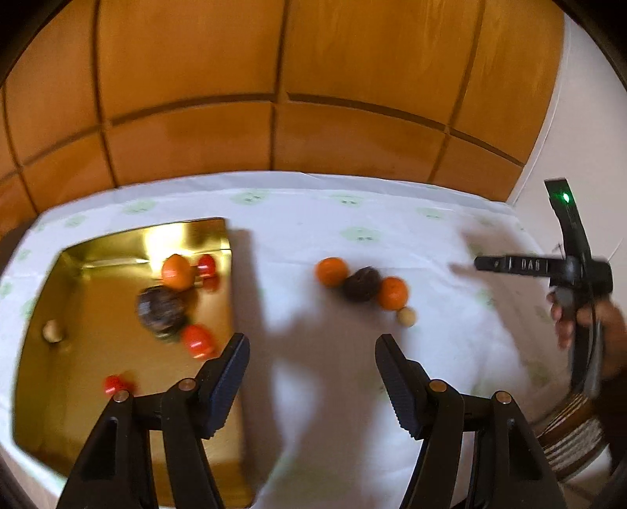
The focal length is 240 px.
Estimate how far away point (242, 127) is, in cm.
38.5
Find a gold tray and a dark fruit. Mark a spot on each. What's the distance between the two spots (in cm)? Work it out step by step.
Gold tray: at (107, 264), depth ≈ 24.7 cm
Dark fruit: at (362, 285), depth ≈ 25.4 cm
Difference in the image plane ≈ 34.0 cm
Depth difference = 25.4 − 24.7 = 0.7 cm
Distance = √(difference in the image plane² + depth difference²) = √(34.0² + 0.7²) = 34.0 cm
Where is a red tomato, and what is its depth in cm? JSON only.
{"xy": [196, 338], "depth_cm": 18.8}
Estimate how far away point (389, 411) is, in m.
0.192
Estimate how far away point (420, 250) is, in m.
0.355
